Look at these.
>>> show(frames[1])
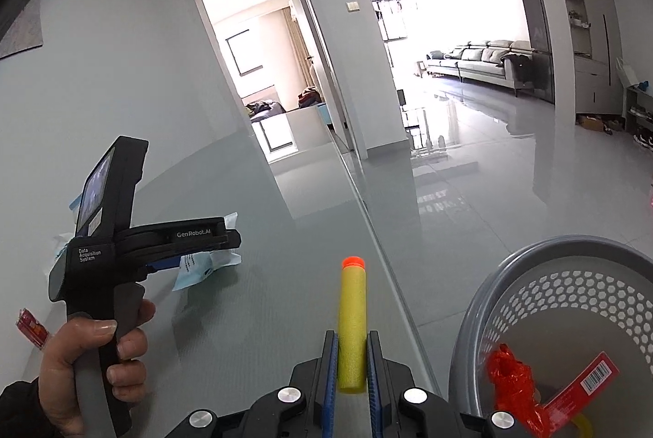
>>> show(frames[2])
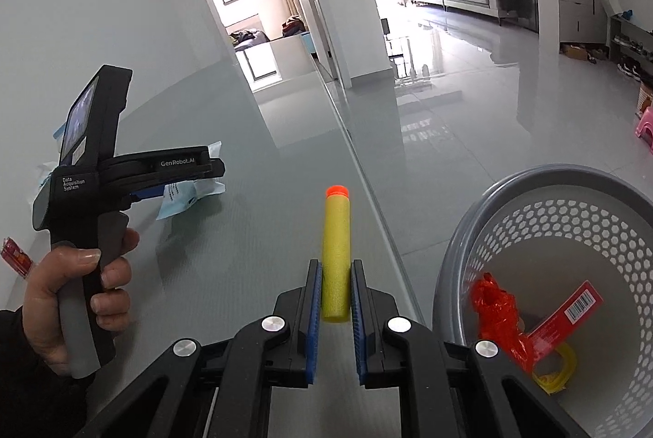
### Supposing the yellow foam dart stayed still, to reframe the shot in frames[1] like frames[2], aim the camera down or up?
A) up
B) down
B) down

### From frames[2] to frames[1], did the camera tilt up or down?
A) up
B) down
A) up

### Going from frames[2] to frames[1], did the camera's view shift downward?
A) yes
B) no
B) no

